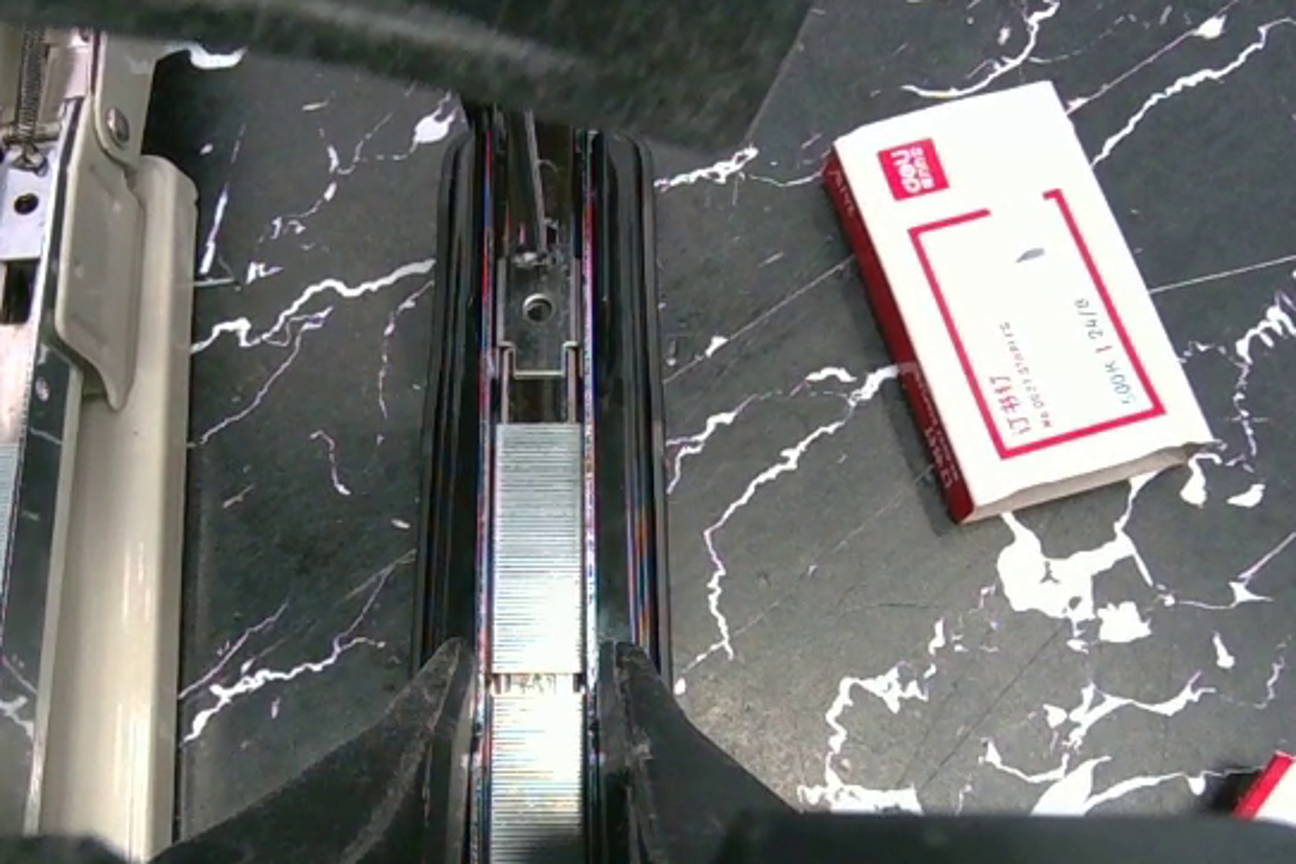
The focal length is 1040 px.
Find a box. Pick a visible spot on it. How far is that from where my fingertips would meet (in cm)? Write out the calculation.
Where the fingertips would meet: pixel (539, 665), depth ≈ 14.9 cm
Box: pixel (1051, 402), depth ≈ 16.0 cm
Ahead = object depth − fingertip depth = 16.0 − 14.9 = 1.1 cm
Right of the fingertips ≈ 7.9 cm
Down from the fingertips ≈ -3.9 cm
Straight-line distance = √(ahead² + right² + down²) = √(1.1² + 7.9² + (-3.9)²) = 8.9 cm
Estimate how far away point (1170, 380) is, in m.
0.159
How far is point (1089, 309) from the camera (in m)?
0.164
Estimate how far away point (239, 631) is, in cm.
17.0
